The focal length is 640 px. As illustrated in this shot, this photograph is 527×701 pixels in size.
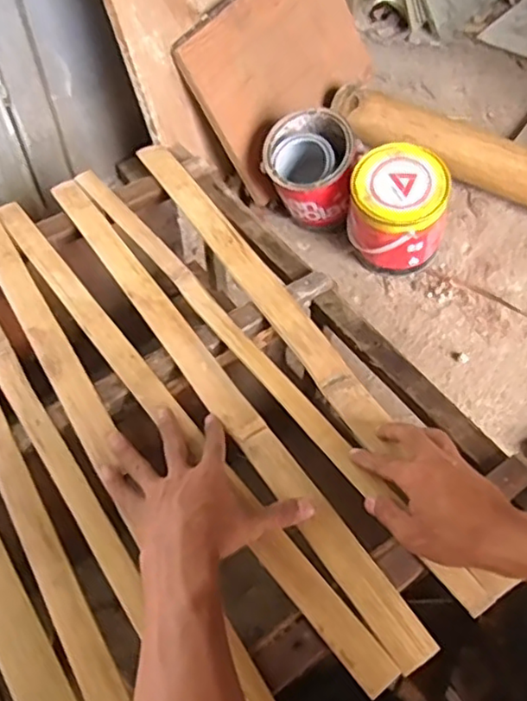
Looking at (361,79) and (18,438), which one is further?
(361,79)

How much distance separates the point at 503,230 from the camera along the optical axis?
1111 mm

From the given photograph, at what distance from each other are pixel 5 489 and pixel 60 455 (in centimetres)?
5.3

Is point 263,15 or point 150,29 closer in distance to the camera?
point 150,29

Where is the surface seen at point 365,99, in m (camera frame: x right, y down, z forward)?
(0.189, -0.465, 1.191)

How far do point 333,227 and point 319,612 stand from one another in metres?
0.80

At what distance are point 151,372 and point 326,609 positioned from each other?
0.916 feet

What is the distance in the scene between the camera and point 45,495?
0.56 m

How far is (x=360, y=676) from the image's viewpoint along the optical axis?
0.46 m

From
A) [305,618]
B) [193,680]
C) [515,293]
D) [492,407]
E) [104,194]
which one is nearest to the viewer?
[193,680]

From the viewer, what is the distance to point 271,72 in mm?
1153

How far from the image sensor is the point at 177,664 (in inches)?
13.42

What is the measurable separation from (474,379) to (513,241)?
0.29 m

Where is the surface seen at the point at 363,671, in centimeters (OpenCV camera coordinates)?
(7.4, 23.8, 46.4)

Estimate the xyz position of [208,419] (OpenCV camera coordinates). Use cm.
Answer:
(-5.2, 6.5, 60.5)

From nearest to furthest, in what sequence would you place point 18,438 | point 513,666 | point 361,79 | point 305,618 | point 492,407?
point 305,618, point 18,438, point 513,666, point 492,407, point 361,79

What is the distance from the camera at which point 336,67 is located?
1.29 metres

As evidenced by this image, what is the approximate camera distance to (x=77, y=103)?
3.669 ft

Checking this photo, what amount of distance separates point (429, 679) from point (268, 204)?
81.9 centimetres

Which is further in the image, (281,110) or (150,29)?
(281,110)

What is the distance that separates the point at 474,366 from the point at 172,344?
536 millimetres

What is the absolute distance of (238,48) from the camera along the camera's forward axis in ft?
3.53

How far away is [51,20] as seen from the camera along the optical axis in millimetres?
1011
